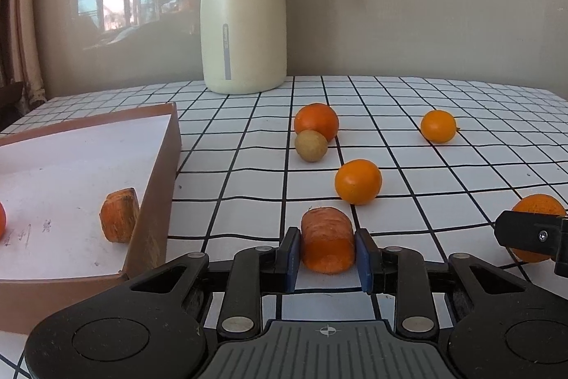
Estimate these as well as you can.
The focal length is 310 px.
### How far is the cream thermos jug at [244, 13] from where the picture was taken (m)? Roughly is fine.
It's about 0.37m away.

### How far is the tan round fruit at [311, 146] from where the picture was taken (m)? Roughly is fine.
It's about 0.25m away.

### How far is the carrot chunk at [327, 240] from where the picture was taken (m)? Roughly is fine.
It's about 0.13m away.

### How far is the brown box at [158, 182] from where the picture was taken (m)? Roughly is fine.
It's about 0.17m away.

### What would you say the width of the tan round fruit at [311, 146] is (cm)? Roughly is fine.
3cm, roughly.

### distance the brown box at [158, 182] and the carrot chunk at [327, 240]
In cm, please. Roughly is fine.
Approximately 11cm.

